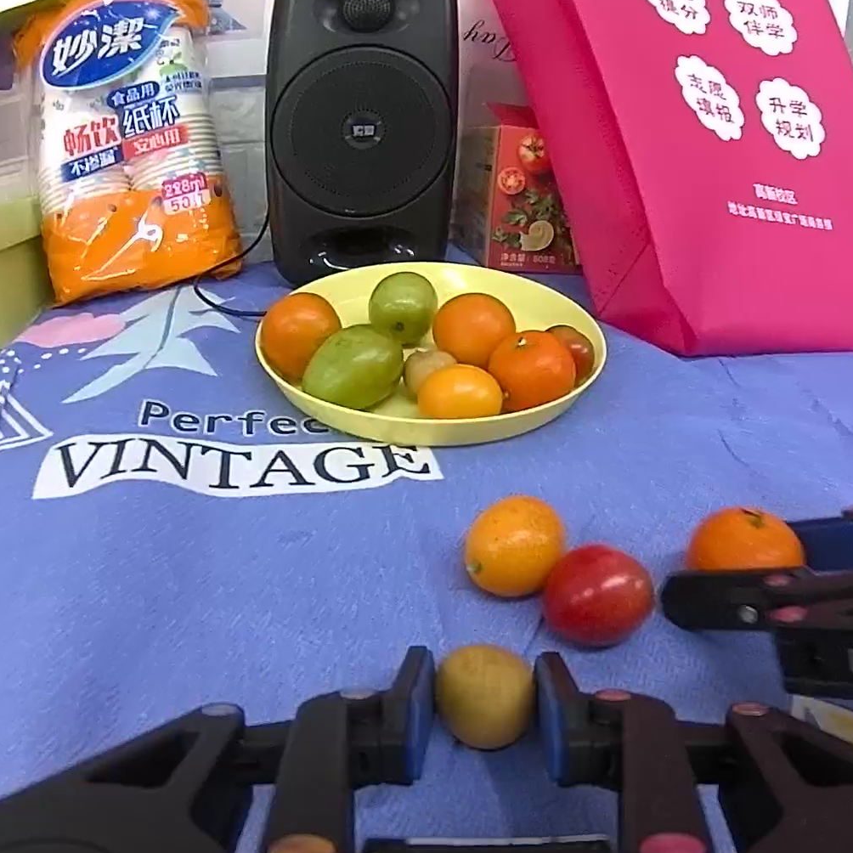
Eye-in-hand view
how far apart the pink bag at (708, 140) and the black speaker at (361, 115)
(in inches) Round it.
9 inches
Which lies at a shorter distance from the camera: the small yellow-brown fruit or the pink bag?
The small yellow-brown fruit
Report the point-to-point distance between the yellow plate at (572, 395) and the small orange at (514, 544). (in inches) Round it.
4 inches
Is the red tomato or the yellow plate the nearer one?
The red tomato
